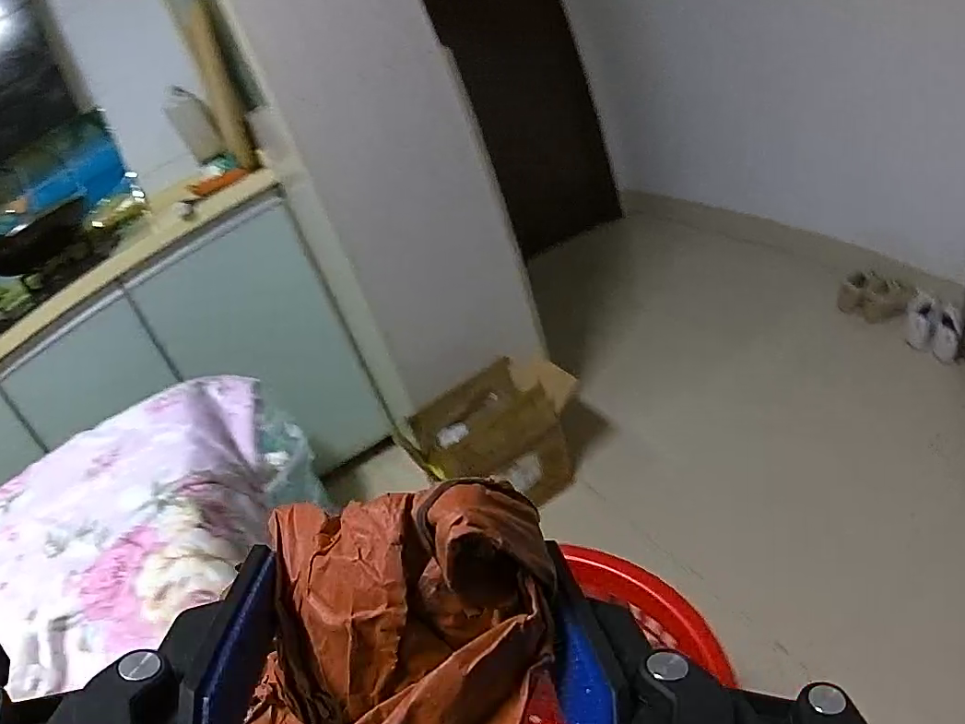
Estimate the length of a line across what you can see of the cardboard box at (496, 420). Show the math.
Physical size ≈ 27.4 cm
Opposite edges: (430, 405), (565, 437)
Size in pixels = √((565 - 430)² + (437 - 405)²) = 139 px
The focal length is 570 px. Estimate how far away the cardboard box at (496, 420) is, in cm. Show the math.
Depth = focal length × physical size / size in pixels = 570 × 27.4 / 139 = 112.4 cm
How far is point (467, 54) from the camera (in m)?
1.66
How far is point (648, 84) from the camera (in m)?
1.63
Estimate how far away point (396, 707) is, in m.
0.09
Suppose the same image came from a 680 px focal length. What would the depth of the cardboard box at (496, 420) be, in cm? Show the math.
Depth = focal length × physical size / size in pixels = 680 × 27.4 / 139 = 134.0 cm
